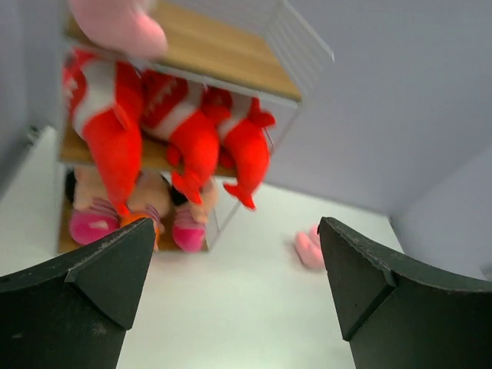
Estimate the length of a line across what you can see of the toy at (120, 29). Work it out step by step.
Real span ≈ 7.0 cm
Opposite edges: (81, 29), (162, 29)
Span in the image = 162 − 81 = 81 px
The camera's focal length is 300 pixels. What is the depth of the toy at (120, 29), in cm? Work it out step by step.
Depth = focal length × real span / span in the image = 300 × 7.0 / 81 = 25.9 cm
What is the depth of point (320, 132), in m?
0.798
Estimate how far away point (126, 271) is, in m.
0.115
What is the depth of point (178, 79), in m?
0.411
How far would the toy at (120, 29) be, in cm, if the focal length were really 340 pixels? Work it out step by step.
Depth = focal length × real span / span in the image = 340 × 7.0 / 81 = 29.4 cm
